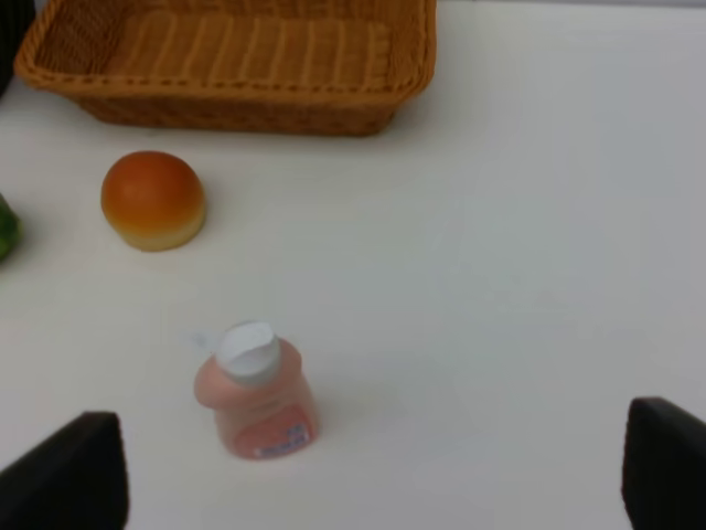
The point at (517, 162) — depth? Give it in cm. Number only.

50.0

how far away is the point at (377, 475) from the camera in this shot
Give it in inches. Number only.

14.3

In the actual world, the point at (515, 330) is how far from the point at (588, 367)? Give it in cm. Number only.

4.7

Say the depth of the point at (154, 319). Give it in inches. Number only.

16.6

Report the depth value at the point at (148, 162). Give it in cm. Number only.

43.0

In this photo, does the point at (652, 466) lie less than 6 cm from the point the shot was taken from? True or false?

False.

